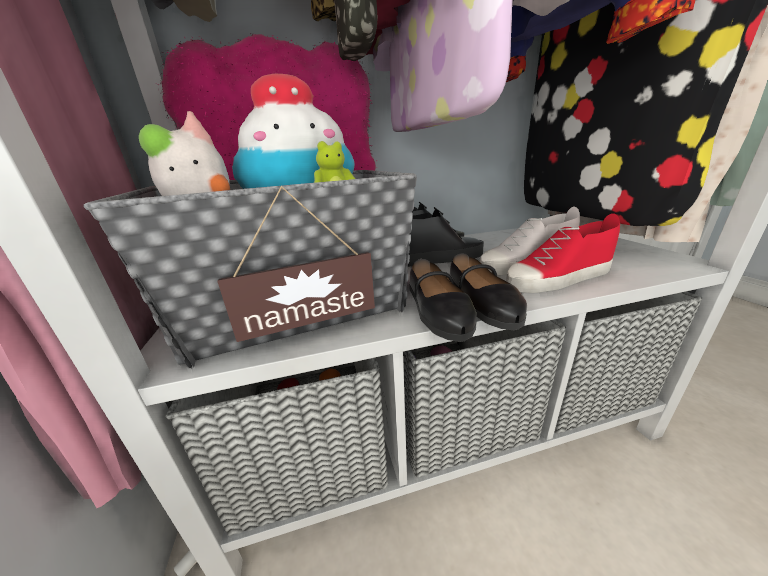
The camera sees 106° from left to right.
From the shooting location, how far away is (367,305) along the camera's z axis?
476 mm

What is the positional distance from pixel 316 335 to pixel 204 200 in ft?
0.81

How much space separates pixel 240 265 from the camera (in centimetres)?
38.0

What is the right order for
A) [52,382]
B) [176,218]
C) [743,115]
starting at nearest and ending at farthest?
[176,218] < [52,382] < [743,115]

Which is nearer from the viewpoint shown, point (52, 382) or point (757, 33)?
point (52, 382)

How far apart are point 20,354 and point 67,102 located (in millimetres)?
379

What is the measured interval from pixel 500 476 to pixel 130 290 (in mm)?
929

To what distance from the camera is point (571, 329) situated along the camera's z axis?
22.85 inches

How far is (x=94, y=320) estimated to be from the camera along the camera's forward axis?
1.107ft

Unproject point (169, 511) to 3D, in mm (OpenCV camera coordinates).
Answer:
(-351, 366, 478)

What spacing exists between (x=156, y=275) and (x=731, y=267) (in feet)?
3.44

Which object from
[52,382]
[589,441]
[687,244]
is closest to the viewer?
[52,382]

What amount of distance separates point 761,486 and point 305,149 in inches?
50.66

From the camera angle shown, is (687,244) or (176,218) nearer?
(176,218)

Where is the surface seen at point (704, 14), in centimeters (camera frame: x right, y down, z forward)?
(51.6, -44.1, 47.1)

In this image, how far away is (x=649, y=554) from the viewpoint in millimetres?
609

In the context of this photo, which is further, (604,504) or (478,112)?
(604,504)

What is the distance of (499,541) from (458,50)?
0.93 m

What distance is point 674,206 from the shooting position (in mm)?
566

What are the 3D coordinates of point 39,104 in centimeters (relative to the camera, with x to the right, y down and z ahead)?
(-44.3, -23.6, 37.6)

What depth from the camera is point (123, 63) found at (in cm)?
67.7

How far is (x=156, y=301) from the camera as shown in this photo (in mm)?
377

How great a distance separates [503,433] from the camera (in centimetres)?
65.8
